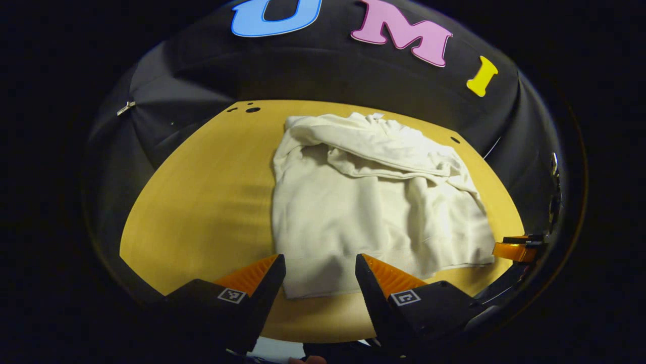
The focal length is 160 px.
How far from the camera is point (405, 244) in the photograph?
0.183 metres

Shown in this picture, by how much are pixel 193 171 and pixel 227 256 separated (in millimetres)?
220

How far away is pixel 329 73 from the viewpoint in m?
0.438

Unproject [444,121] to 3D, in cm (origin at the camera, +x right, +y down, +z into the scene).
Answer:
(58.5, -34.6, 54.8)

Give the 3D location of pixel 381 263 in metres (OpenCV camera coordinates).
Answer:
(0.051, 0.076, 0.118)

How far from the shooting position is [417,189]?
0.229 m

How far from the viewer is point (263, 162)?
29.0cm

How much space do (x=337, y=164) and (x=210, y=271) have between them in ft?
0.875

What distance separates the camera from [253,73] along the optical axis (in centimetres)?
41.1

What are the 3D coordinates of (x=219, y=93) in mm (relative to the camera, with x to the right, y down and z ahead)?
(-432, -436, 468)

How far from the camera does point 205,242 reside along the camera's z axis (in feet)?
0.547

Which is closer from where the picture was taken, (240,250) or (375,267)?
(375,267)

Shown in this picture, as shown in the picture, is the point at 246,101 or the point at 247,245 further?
the point at 246,101

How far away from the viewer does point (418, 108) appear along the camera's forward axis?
20.82 inches

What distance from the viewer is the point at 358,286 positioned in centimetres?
14.6

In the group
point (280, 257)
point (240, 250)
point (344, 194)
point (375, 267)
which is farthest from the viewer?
point (344, 194)

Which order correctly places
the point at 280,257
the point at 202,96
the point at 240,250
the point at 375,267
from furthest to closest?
the point at 202,96, the point at 240,250, the point at 280,257, the point at 375,267

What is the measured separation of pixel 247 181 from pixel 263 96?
1.667 ft

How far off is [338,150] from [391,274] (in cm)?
21.0

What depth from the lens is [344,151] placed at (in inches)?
9.97

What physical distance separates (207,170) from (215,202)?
100mm

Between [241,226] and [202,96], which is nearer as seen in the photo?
[241,226]

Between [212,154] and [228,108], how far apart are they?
37.1cm
